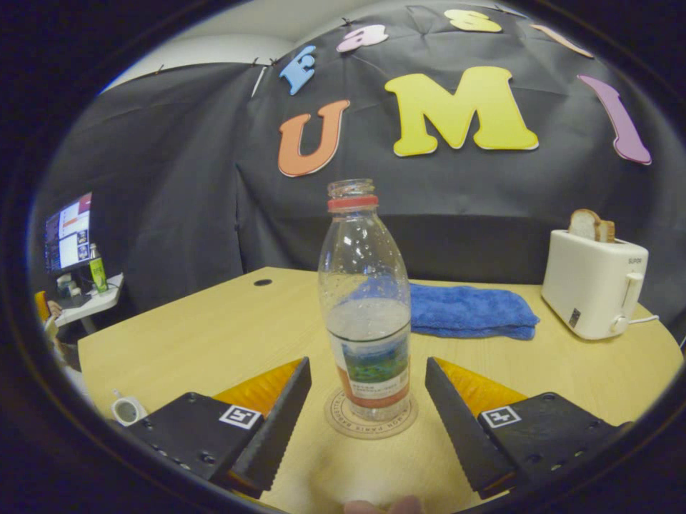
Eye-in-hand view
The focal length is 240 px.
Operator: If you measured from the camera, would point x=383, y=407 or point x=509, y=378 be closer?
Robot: Point x=383, y=407
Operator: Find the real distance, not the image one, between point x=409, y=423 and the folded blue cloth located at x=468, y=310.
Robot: 0.211 m
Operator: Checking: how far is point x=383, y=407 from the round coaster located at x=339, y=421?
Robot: 0.048 m
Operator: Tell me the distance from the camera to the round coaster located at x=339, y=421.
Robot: 0.154 m
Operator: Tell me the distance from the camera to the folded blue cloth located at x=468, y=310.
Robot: 0.296 m
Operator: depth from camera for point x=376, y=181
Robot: 0.530 m
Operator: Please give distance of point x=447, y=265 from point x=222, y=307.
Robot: 0.510 m
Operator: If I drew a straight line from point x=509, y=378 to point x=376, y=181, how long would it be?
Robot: 0.509 m
